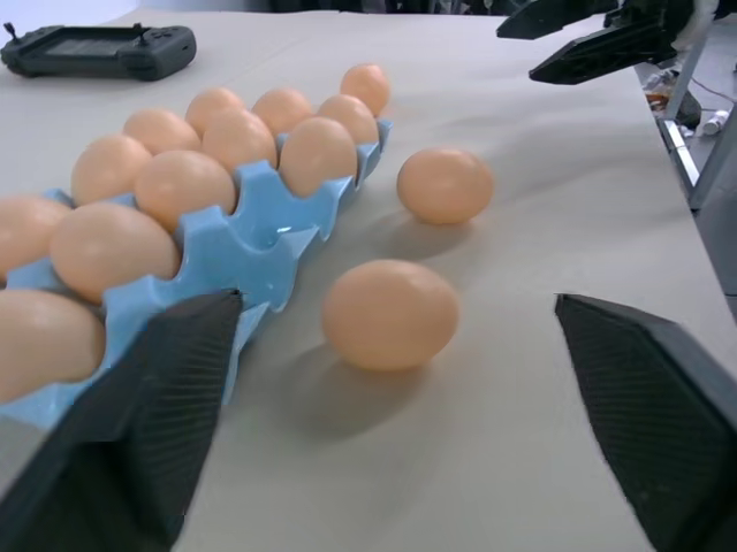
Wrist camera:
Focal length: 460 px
The spot at pixel column 367, row 274 appears at a camera distance of 0.165 metres.
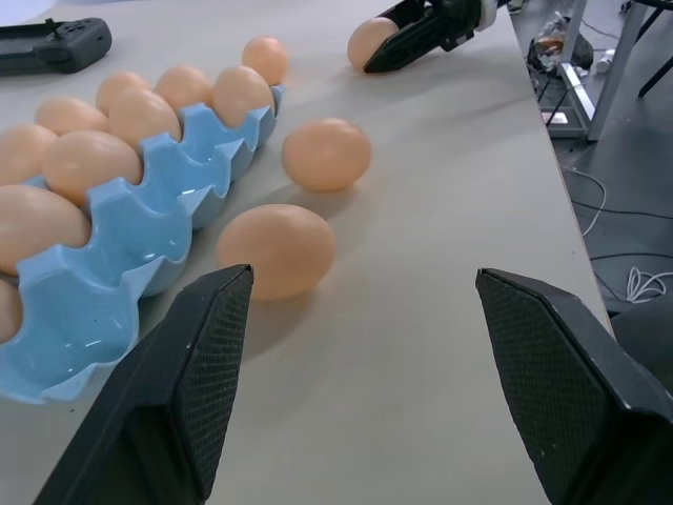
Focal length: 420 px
The spot at pixel column 333, row 161 appears at a camera distance of 0.222 metres.
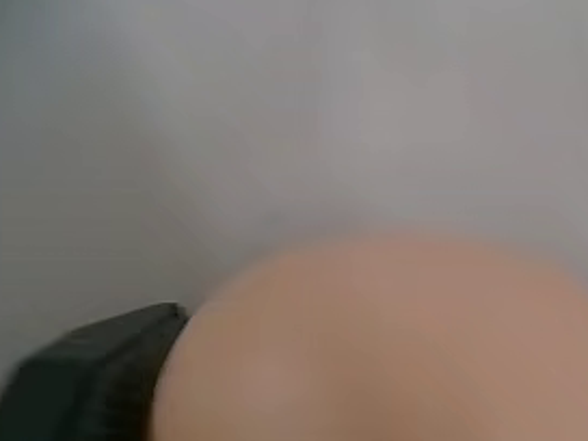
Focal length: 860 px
The spot at pixel column 37, row 407 appears at a camera distance of 0.071 metres.
